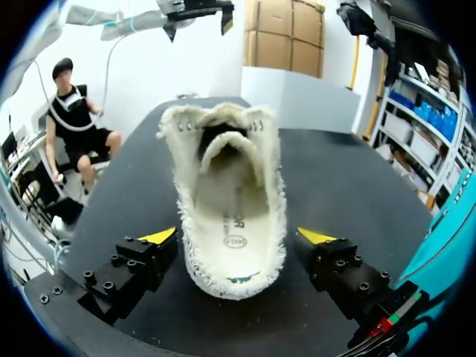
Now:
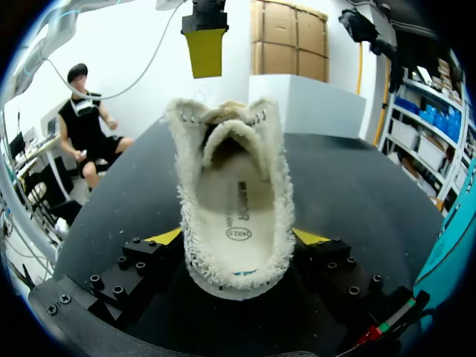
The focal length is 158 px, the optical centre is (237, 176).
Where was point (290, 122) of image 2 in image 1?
[284, 116]
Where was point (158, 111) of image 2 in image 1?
[148, 105]
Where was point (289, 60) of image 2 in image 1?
[283, 50]
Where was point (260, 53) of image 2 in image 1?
[254, 42]
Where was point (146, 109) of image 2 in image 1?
[137, 100]
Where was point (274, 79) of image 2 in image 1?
[268, 73]
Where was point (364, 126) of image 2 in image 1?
[356, 121]
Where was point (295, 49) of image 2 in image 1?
[290, 38]
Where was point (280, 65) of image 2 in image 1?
[273, 55]
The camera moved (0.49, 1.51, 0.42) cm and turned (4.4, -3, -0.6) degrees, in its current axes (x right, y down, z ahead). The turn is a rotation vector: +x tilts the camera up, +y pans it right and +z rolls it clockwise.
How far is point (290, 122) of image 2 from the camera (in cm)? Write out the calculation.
In image 1: (284, 116)
Lens distortion: too large to triangulate
Depth by eye ≈ 34.1 cm
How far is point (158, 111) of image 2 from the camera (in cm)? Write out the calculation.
In image 1: (148, 105)
Lens distortion: too large to triangulate
Depth by eye ≈ 134.8 cm
